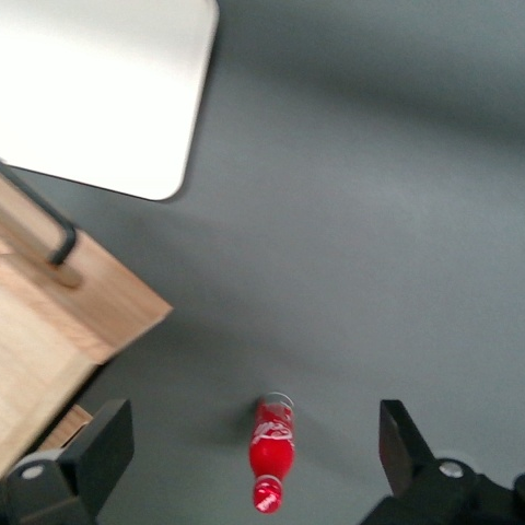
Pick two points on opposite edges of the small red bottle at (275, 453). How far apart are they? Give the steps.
Actual size ≈ 5.0 cm
Edges: (249, 453), (293, 453)
Size in the image = 293 - 249 = 44 px
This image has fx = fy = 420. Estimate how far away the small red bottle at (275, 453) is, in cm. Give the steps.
Distance = focal length · actual size / size in the image = 420 · 5.0 / 44 = 47.7 cm
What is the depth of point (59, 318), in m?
0.271
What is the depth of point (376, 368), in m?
0.587
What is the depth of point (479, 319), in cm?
57.5
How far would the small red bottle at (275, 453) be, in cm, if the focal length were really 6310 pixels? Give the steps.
Distance = focal length · actual size / size in the image = 6310 · 5.0 / 44 = 717.0 cm
